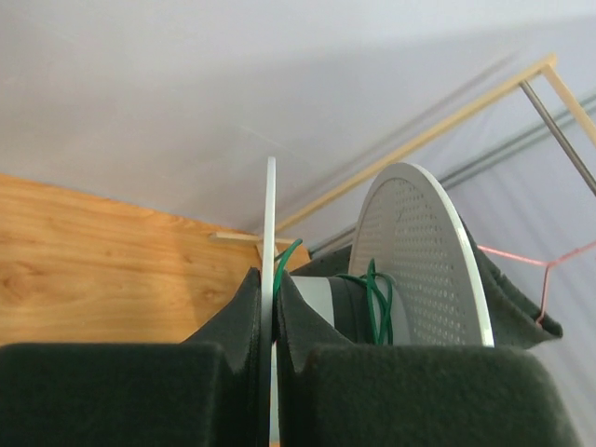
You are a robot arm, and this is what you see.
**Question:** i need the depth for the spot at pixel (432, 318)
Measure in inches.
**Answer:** 6 in.

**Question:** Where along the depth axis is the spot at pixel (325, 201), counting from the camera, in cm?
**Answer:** 77 cm.

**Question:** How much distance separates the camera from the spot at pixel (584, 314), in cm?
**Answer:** 73 cm.

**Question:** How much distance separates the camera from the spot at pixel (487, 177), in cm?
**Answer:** 87 cm.

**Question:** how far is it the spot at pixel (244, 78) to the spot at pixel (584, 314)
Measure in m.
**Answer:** 0.70 m.

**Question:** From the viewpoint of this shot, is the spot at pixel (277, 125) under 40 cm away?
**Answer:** No.

